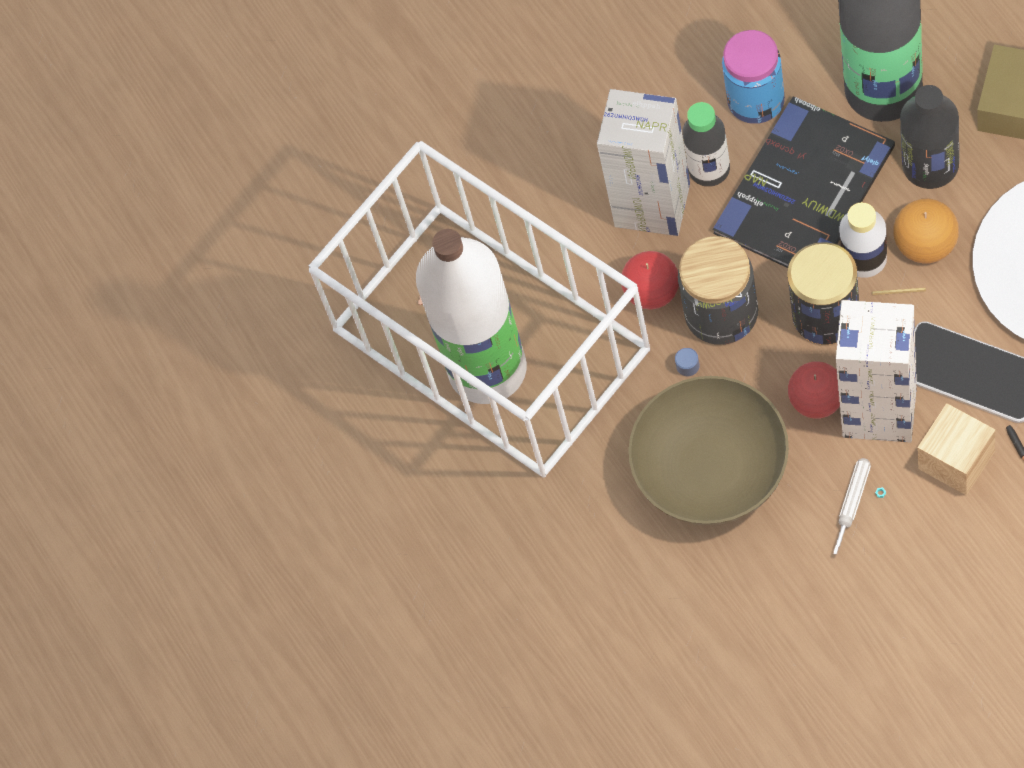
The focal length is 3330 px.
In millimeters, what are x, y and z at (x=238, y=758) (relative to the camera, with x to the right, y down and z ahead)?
(-289, 396, 3521)

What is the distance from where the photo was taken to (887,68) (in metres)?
3.625

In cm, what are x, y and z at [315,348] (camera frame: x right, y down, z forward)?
(-21.9, -4.0, 370.8)

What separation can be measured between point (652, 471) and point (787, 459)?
15.0 cm

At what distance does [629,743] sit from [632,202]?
602 millimetres

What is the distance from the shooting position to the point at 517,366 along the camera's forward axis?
3620mm

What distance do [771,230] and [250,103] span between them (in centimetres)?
63.1

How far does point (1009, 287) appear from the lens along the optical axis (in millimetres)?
3623

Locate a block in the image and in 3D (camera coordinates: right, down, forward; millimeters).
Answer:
(956, 449), at (467, 69, 3499)

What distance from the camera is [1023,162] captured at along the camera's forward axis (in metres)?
3.692

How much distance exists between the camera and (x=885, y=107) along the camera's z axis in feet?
12.154

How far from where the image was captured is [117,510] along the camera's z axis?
3657 mm

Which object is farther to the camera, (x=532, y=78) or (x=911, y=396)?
(x=532, y=78)

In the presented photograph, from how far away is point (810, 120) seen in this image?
3734 mm

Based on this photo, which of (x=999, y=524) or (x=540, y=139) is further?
(x=540, y=139)

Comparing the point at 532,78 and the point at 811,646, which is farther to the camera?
the point at 532,78

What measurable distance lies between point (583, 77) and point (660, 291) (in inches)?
12.44

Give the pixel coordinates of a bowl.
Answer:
(708, 450)

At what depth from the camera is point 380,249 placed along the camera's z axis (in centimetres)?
368.4
